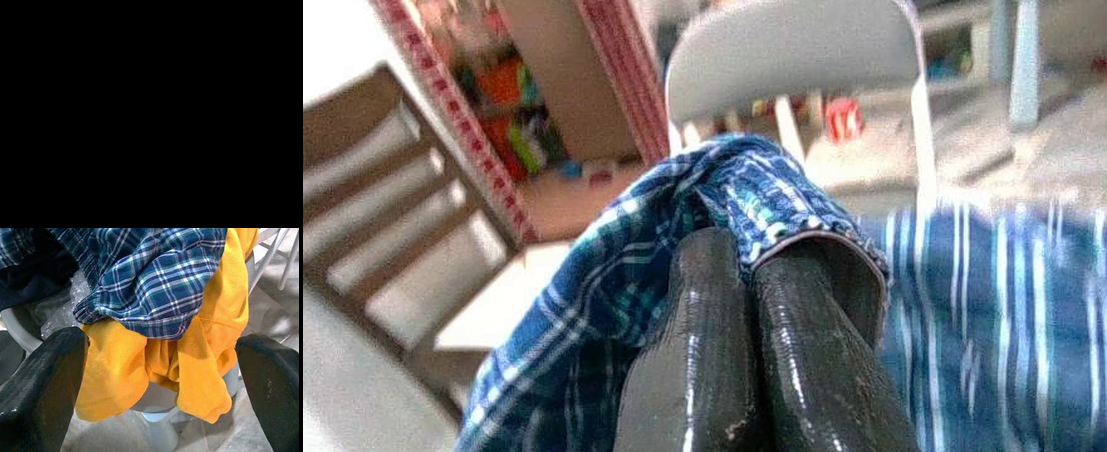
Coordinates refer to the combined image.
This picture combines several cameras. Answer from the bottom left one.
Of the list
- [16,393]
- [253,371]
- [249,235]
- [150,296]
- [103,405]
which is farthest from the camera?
[249,235]

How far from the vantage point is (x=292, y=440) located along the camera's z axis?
66 millimetres

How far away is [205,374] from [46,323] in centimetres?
19.6

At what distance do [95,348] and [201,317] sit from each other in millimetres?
93

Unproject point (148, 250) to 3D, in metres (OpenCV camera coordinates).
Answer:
(0.000, -0.061, 0.156)

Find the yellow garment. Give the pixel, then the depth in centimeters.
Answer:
(205, 361), 20.2 centimeters

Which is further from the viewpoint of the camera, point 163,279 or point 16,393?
point 163,279

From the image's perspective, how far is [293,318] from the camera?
0.926m

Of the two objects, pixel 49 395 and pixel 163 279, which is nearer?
pixel 49 395

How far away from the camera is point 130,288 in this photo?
162 mm

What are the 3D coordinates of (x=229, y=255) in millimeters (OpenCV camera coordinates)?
(71, -75, 202)

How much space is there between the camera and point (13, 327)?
28.3cm

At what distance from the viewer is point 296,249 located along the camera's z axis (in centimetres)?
79.0

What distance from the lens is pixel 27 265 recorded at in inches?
10.87

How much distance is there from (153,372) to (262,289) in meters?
0.987

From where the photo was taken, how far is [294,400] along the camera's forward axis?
63 millimetres

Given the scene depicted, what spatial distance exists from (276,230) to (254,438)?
1.980 feet

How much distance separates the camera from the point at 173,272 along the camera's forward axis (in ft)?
0.501
